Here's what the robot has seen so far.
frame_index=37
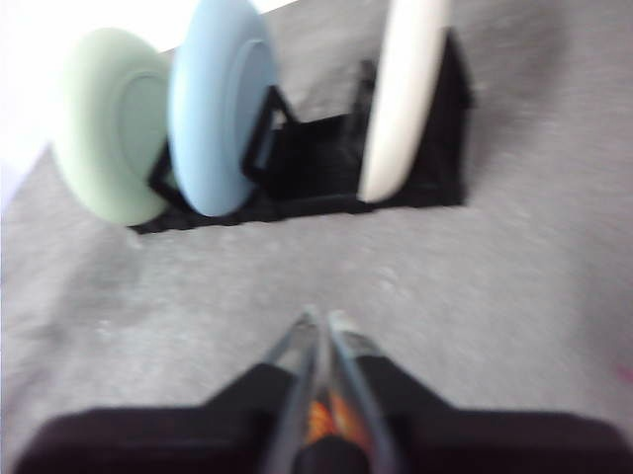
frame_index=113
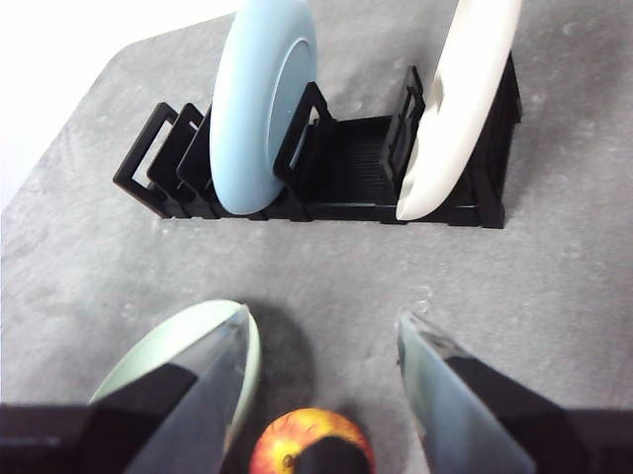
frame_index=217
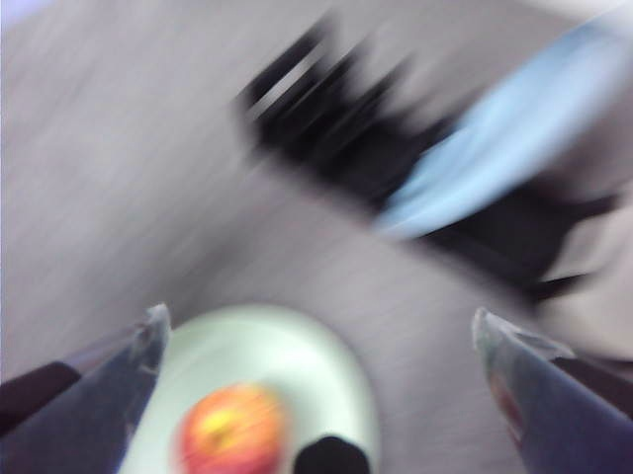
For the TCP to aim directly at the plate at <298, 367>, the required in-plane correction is 2.0 centimetres to the left and 15.3 centimetres down.
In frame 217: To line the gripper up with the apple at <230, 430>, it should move 5.7 centimetres to the left and 13.5 centimetres down.
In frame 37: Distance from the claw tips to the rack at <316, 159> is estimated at 34.7 centimetres.
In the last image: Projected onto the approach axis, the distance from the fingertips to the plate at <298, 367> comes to 17.7 centimetres.
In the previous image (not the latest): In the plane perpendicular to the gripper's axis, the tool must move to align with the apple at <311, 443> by 0.7 centimetres to the left and 13.4 centimetres down.
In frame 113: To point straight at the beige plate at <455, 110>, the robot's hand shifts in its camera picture up.
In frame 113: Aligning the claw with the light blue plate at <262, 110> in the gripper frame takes 4.4 centimetres to the left and 4.1 centimetres up.
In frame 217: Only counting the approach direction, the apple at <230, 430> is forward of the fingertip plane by 9.5 centimetres.
